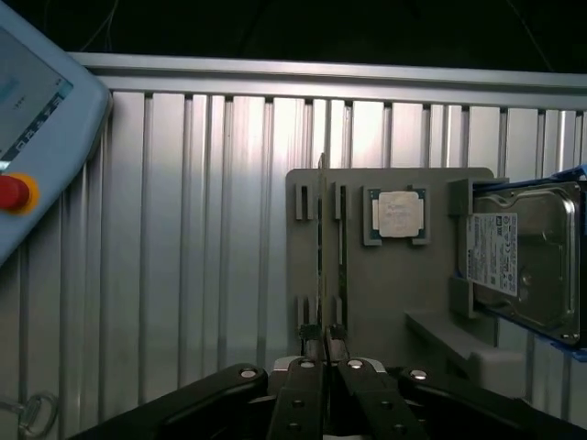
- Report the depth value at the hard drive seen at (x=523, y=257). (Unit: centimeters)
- 25.4 cm
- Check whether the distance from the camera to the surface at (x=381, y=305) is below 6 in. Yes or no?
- No
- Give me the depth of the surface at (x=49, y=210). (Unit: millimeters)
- 356 mm
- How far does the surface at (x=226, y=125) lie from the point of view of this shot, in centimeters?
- 36.3 cm
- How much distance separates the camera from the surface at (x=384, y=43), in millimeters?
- 1178 mm
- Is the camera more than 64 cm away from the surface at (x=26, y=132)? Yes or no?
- No
